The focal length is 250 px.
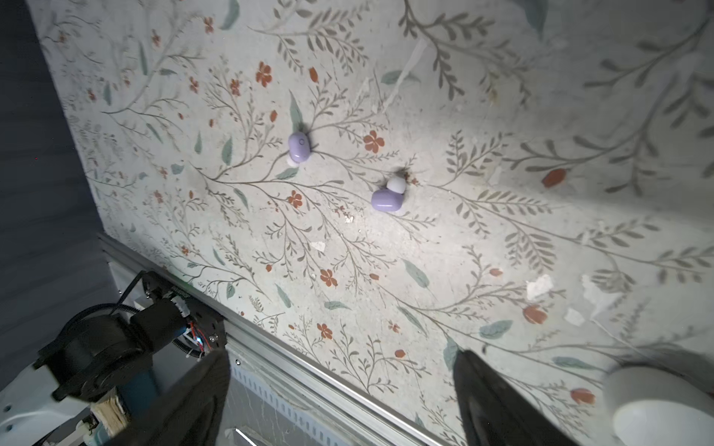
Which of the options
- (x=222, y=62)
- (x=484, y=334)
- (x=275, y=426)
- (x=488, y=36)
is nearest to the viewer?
(x=488, y=36)

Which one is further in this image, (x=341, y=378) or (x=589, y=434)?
(x=341, y=378)

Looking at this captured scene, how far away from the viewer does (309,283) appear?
0.251 m

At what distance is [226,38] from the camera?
0.661 ft

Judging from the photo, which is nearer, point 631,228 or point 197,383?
point 197,383

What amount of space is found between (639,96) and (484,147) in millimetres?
60

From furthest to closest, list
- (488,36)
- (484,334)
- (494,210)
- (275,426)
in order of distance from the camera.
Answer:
(275,426), (484,334), (494,210), (488,36)

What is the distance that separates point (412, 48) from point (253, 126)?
14.3cm

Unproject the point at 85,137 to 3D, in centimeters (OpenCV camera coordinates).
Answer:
(-44.1, -12.9, 38.6)

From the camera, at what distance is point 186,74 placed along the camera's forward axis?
0.775 feet

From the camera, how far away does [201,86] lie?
9.14 inches

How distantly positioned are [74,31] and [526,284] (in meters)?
0.551

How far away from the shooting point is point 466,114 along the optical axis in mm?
145

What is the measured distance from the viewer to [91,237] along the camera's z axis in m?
0.513

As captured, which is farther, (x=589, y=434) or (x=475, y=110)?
(x=589, y=434)

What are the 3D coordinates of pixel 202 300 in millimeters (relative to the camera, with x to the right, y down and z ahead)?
(-237, 111, 378)

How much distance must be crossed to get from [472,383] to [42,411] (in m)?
0.440

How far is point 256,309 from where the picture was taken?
0.313 meters

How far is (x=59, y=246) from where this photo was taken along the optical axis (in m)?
0.471

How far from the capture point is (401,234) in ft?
0.616

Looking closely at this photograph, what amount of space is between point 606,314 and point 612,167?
0.076 meters

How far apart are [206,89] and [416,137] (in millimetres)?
204

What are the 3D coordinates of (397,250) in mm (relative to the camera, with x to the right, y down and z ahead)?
(30, 19, 193)
